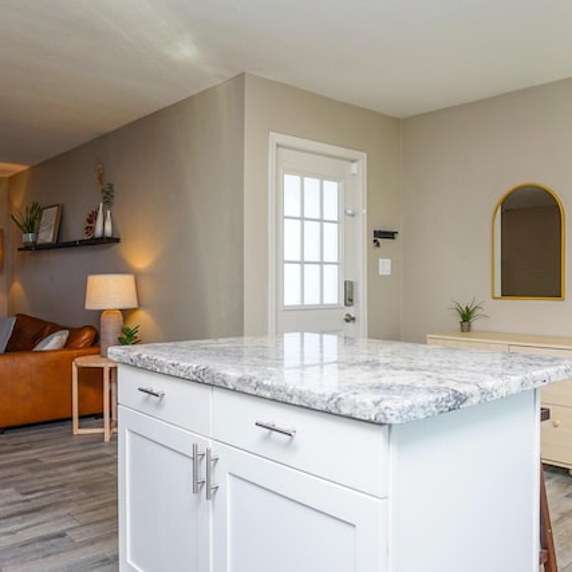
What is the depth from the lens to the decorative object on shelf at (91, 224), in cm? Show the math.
Edge pixels: (95, 208), (90, 237)
Actual span across the line of sight ≈ 27.2 cm
Span in pixels = sqrt((95 - 90)^2 + (237 - 208)^2) = 29 px
Focal length ≈ 580 px
Depth = focal length * actual span / span in pixels = 580 * 27.2 / 29 = 544.0 cm
